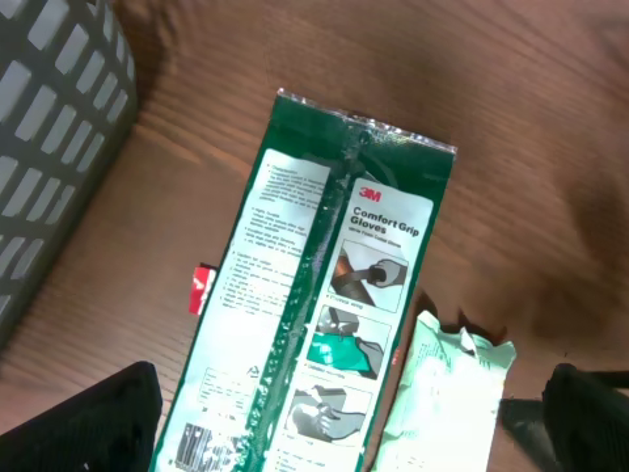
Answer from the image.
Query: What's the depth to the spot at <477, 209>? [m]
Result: 0.333 m
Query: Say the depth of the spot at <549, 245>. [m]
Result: 0.331 m
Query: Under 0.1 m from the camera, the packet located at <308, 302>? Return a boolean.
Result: False
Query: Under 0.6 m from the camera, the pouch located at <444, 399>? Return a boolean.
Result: True
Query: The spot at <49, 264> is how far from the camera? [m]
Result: 0.316 m
